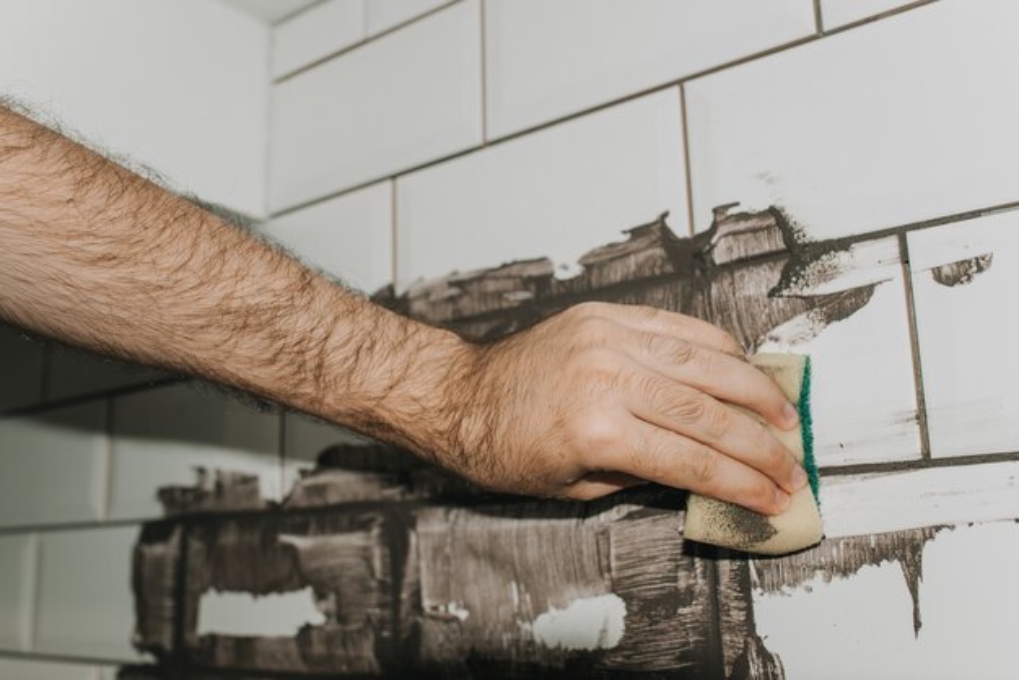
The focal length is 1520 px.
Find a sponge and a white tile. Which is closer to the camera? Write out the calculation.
Sponge: at (801, 503), depth: about 64.8 cm
White tile: at (546, 192), depth: about 77.9 cm
Compare the depths: 64.8 < 77.9
Closer: sponge
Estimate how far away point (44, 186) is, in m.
0.65
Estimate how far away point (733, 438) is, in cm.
63.4
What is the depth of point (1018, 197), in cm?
63.4
